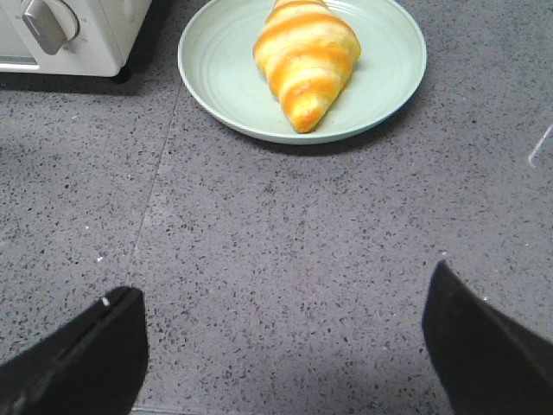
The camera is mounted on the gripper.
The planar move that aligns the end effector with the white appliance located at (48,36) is 15.4 cm to the left and 7.1 cm up.
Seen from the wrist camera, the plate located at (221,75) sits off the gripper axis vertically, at 4.1 cm up.
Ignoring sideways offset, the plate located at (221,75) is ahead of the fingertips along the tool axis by 27.7 cm.
